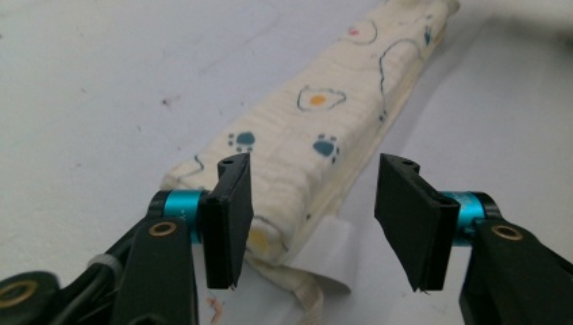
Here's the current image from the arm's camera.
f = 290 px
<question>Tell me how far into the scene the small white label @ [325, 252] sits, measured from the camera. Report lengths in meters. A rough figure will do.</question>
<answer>Its depth is about 0.14 meters.</answer>
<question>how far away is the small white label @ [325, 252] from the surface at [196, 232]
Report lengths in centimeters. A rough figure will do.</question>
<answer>The distance is about 8 centimeters.</answer>
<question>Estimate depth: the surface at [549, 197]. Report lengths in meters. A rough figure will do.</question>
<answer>Maybe 0.18 meters.</answer>
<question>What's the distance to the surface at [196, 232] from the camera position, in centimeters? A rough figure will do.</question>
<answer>I'd say 8 centimeters.</answer>
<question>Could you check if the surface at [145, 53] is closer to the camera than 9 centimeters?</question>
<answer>nope</answer>
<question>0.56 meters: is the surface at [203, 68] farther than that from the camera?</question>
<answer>nope</answer>
